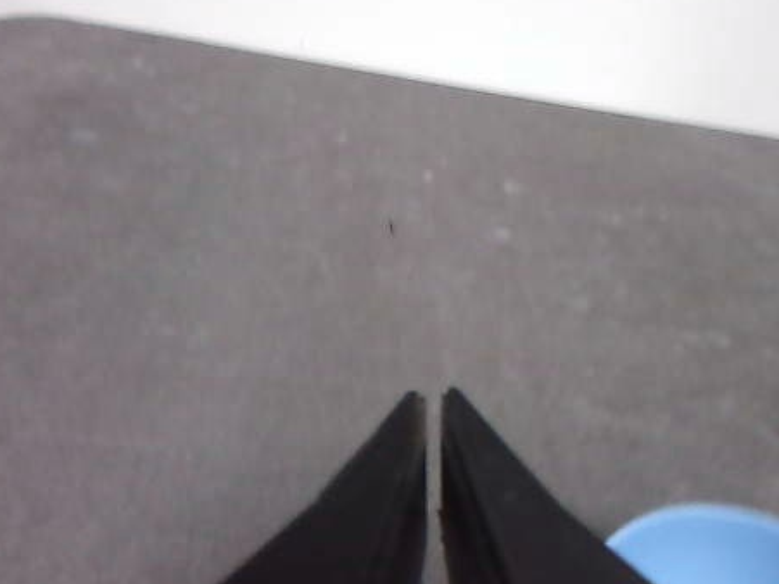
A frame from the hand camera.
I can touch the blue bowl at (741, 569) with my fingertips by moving 11cm to the right, 15cm down and 12cm forward.
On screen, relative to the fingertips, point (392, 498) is lower.
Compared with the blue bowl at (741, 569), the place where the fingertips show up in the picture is higher.
